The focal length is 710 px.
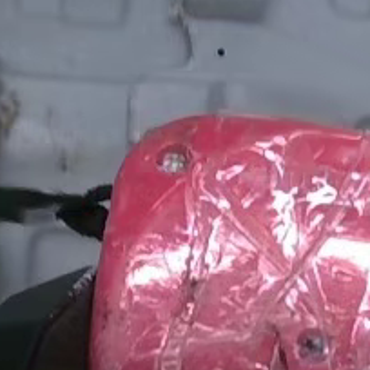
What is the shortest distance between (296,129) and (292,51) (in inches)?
3.12

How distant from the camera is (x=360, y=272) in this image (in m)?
0.087

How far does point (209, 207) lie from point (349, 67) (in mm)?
92

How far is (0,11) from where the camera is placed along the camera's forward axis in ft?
0.532

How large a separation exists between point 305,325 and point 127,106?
0.090 metres

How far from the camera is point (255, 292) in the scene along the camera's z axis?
3.38 inches

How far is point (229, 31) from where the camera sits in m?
0.167

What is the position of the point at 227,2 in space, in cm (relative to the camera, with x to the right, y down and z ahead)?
(1.0, -4.0, 16.4)

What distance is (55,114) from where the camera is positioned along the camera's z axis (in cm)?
16.1

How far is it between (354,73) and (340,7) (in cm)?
1.6

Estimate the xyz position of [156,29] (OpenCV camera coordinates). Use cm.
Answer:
(-0.6, -3.5, 16.7)

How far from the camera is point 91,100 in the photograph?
16.3 centimetres

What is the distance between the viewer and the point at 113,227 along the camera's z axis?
90 mm

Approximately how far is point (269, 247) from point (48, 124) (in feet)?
0.282

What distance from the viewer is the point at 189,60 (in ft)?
0.546

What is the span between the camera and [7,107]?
0.158 m

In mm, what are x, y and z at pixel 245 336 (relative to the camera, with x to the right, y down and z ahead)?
(7, 18, 84)
